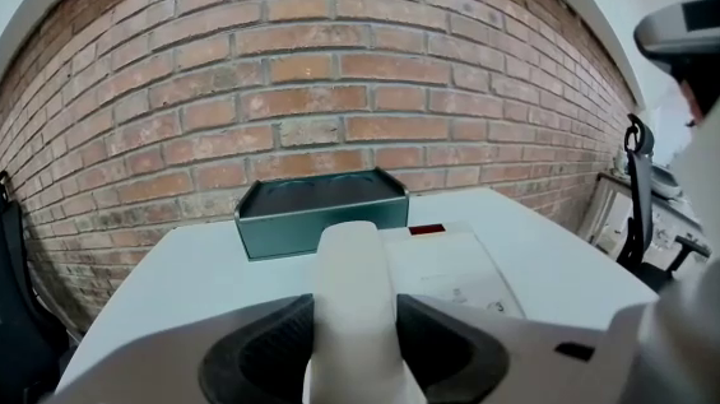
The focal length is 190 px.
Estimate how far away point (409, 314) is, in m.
0.080
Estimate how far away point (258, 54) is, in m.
0.266
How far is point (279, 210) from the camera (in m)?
0.248
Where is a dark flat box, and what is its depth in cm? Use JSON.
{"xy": [320, 210], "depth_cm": 24.6}
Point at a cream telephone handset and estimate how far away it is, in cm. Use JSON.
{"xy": [358, 348], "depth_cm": 8.1}
